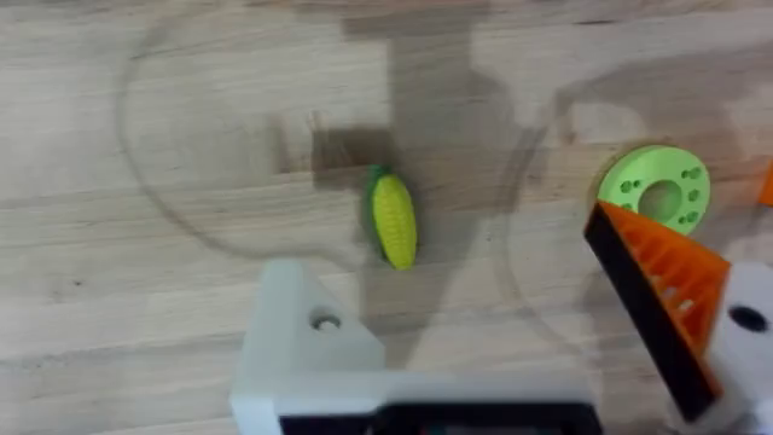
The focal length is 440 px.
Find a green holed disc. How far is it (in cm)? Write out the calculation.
Pixel: (656, 183)
Opposite edges: (614, 163), (708, 202)
Size in pixels = sqrt((708 - 614)^2 + (202 - 163)^2) = 102 px
Real size: about 8.3 cm
Distance from the camera = focal length * real size / size in pixels = 440 * 8.3 / 102 = 35.8 cm
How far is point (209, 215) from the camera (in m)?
0.352
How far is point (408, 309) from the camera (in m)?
0.383
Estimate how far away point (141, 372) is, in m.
0.375
